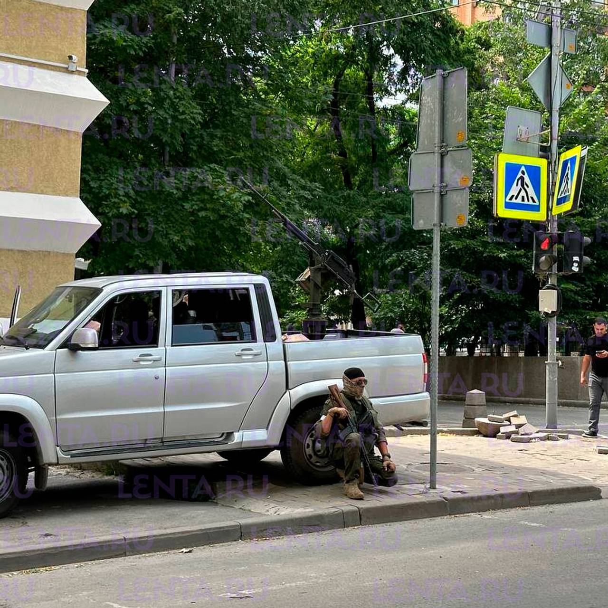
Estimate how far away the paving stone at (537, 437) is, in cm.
1502.3
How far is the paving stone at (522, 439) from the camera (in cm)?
1448.4
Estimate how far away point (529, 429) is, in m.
15.05
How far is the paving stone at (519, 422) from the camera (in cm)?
1549.2
